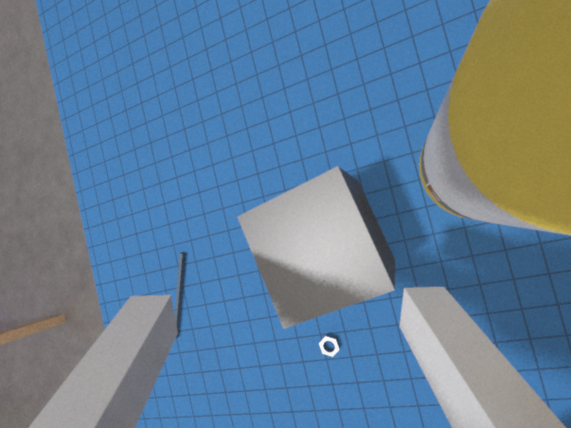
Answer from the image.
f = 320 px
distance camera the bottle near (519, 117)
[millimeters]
44 mm
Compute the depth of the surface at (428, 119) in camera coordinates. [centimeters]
15.5 cm
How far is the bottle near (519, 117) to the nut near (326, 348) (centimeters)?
15.5 cm
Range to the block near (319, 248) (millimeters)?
110 mm
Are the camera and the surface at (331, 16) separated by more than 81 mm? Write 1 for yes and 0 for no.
1
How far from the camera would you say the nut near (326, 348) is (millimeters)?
172 mm
